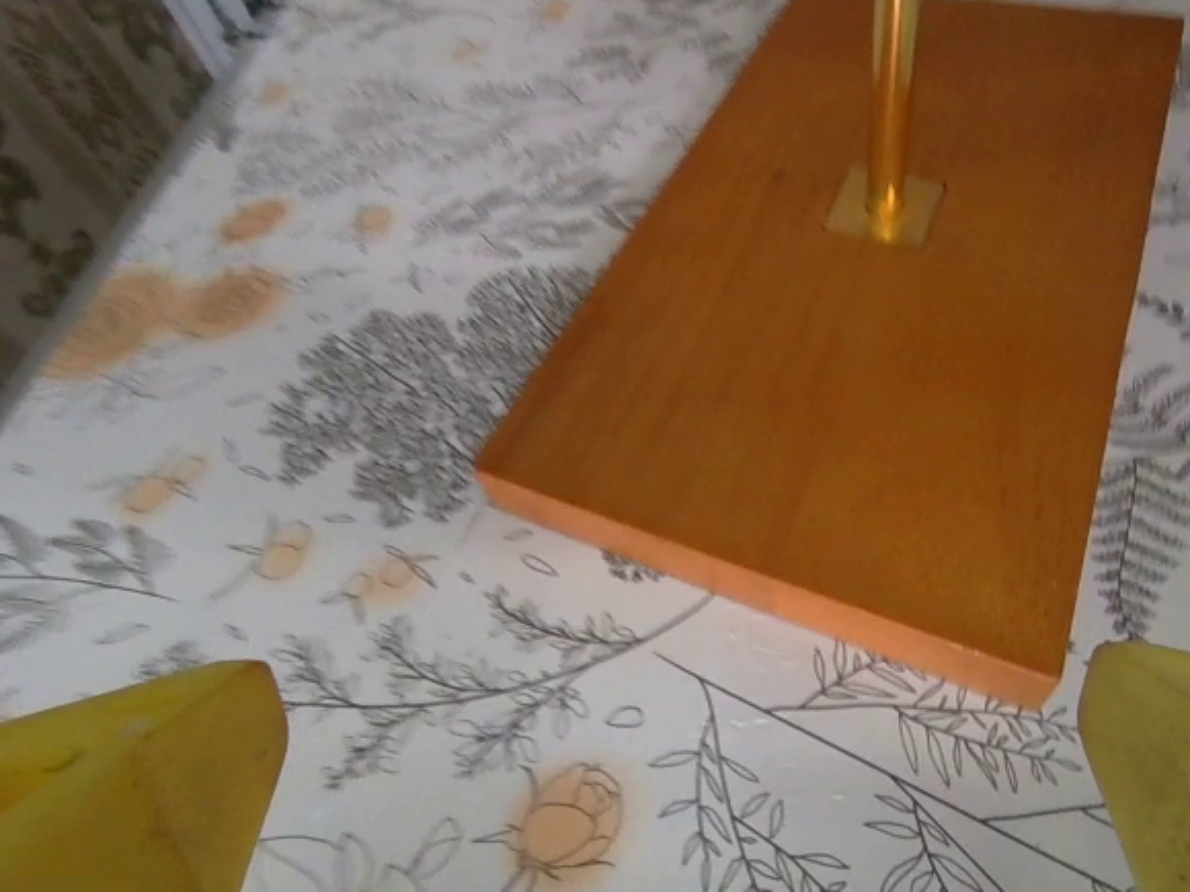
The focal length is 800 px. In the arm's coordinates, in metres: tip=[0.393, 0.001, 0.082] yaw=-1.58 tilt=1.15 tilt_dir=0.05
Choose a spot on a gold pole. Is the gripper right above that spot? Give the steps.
Gold pole: pixel (893, 52)
Going straight down, the gripper lands at: (724, 817)
Gap right in the picture ≈ 0.049 m
Gap up in the picture ≈ 0.131 m
Picture right, in the arm's axes = (cos(yaw), sin(yaw)) = (cos(-1.58), sin(-1.58)) = (-0.009, -1.000)
Picture up, in the arm's axes = (-sin(yaw), cos(yaw)) = (1.000, -0.009)
Move = gap right × picture right + gap up × picture up = 0.049 × (-0.009, -1.000) + 0.131 × (1.000, -0.009) = (0.131, -0.050) m
Goal = tip + move = (0.393, 0.001) + (0.131, -0.050) = (0.524, -0.049) m
Distance to move = √(0.131² + (-0.050)²) = 0.140 m
Lined up (within 0.02 m)? 0.140 ≥ 0.02, so no
